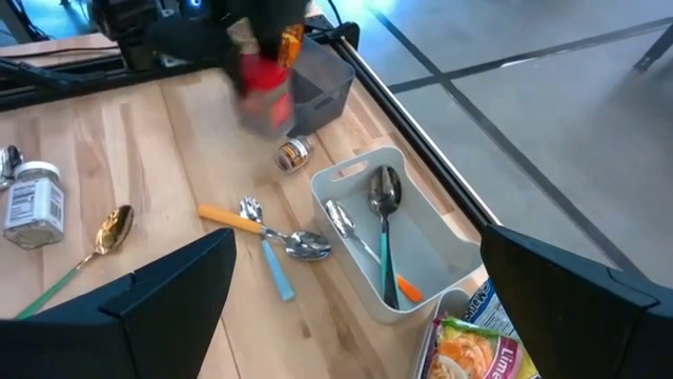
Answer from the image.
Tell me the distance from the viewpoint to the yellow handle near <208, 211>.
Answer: The yellow handle near <208, 211> sits about 46.0 centimetres away.
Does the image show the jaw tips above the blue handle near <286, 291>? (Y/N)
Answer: Y.
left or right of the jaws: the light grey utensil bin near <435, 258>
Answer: Should be right.
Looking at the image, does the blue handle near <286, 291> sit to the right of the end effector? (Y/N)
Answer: N.
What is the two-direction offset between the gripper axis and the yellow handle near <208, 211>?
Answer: The sideways and vertical offset from the gripper's axis to the yellow handle near <208, 211> is 18.1 centimetres to the left and 13.6 centimetres down.
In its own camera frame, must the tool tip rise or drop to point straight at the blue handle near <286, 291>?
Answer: Down, in the camera frame.
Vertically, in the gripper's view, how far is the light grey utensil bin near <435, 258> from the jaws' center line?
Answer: You need 19.3 centimetres down.
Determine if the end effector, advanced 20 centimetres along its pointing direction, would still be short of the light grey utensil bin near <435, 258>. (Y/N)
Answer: Y.
